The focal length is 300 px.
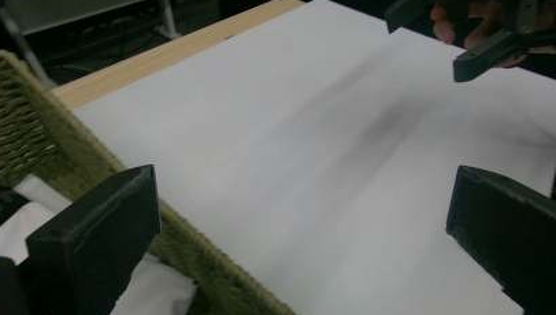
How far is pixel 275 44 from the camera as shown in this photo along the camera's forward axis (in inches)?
20.43

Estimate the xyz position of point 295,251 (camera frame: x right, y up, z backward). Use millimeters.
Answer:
(16, -85, -269)

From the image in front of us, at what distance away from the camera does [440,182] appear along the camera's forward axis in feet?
1.095

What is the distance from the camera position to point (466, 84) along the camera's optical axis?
1.525 ft

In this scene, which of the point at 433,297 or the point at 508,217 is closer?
the point at 508,217

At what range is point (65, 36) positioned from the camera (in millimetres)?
1754

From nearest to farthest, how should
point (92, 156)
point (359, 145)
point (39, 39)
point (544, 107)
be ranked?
point (92, 156), point (359, 145), point (544, 107), point (39, 39)

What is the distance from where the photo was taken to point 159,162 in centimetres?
33.0

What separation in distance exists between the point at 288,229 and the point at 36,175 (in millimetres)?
264

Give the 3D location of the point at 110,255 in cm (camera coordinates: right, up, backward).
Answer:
(-3.7, -2.2, -6.5)

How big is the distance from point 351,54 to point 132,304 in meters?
0.472

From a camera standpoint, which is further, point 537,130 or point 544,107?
point 544,107

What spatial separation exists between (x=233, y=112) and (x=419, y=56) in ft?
1.155

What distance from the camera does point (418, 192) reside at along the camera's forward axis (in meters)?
0.323

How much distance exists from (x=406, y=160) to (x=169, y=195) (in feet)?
0.881

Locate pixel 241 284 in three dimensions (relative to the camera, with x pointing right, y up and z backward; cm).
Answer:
(-1.7, -5.9, -13.7)

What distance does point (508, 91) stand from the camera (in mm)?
462

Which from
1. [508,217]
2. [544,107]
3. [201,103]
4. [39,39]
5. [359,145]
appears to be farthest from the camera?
[39,39]

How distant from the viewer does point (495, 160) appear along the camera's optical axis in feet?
1.184

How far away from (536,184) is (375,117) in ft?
0.639

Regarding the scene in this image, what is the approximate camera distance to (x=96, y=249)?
0.198 ft

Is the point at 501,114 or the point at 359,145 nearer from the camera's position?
the point at 359,145

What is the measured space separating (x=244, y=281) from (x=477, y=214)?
9.8 centimetres
